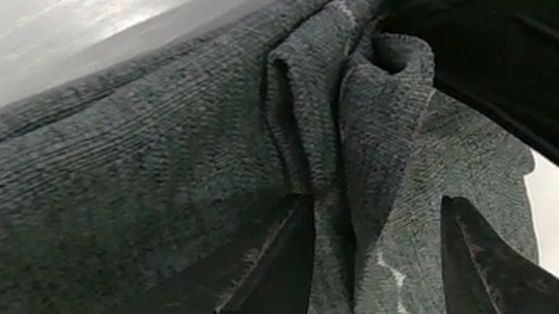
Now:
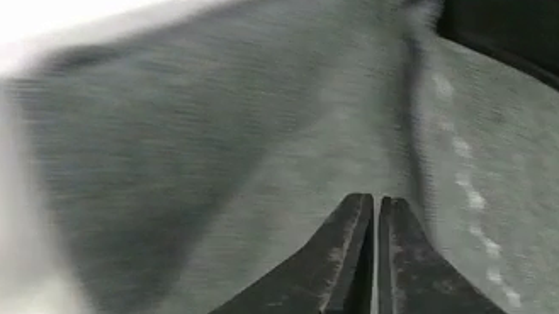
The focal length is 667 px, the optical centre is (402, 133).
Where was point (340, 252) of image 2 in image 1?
on the gripper
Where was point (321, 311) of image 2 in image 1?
on the gripper
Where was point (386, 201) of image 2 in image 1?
on the gripper
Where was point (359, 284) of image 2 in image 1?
on the gripper
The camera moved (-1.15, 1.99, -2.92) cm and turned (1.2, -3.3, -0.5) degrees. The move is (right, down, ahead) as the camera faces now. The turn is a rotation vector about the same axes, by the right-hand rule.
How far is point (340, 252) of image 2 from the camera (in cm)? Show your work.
In image 1: it moves with the camera, so can't triangulate
Depth by eye ≈ 10.5 cm
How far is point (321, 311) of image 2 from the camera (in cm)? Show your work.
In image 1: it moves with the camera, so can't triangulate
Depth by eye ≈ 8.2 cm
